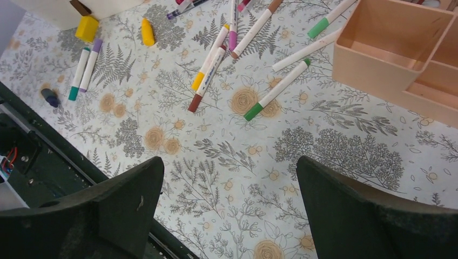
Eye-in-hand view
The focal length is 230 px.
1. Camera distance of the yellow bottle located at (147, 29)? I need it in metres.
0.447 m
2. On which side, left or right, of the fingers is the yellow bottle located at (147, 29)?
left
